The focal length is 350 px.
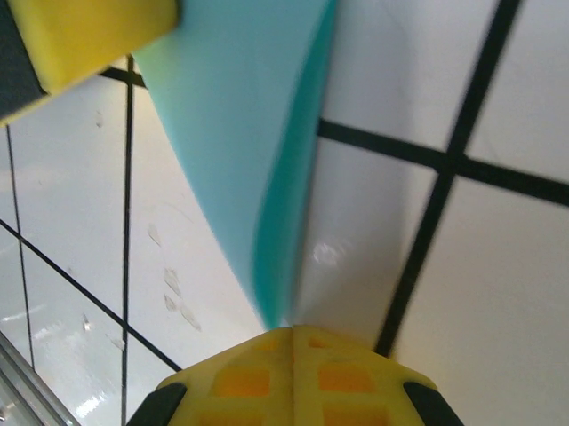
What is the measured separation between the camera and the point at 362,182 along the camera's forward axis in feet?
0.249

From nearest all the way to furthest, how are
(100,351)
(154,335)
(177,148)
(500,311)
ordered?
(500,311) → (177,148) → (154,335) → (100,351)

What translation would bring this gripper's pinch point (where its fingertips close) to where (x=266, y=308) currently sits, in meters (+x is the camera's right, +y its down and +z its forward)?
(-0.007, -0.009, 0.005)

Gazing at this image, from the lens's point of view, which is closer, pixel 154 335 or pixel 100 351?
pixel 154 335

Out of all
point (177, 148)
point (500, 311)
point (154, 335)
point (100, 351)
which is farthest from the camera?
point (100, 351)

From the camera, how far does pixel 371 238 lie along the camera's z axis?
0.078 metres

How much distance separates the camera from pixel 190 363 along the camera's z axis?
0.127 meters

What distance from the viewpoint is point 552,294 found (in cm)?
6.1

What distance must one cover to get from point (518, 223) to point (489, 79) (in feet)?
0.084

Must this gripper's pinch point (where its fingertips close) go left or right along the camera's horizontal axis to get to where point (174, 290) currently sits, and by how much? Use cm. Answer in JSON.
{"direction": "left", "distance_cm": 4.0}

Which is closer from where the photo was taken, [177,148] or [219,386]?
[219,386]

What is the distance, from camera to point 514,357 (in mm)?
66

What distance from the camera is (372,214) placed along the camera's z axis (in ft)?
0.251

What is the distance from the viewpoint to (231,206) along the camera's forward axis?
0.322ft

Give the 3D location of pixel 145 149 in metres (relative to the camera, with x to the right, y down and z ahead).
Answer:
(-0.046, -0.022, 0.116)

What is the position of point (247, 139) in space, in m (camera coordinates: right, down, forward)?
(-0.009, -0.020, 0.089)

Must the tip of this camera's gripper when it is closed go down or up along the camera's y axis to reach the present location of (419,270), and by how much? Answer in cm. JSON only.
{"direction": "up", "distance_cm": 2.3}

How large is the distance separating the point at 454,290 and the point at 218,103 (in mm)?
72

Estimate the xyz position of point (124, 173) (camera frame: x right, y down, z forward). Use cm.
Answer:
(-5.7, -1.6, 12.5)

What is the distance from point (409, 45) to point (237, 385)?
0.075m

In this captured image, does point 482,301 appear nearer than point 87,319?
Yes

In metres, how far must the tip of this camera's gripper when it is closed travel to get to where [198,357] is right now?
0.047

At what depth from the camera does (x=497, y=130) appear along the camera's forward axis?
60 millimetres

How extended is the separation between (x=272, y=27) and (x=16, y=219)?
0.190m

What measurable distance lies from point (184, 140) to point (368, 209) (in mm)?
59

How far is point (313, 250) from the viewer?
8.7cm

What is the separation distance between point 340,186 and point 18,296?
234 mm
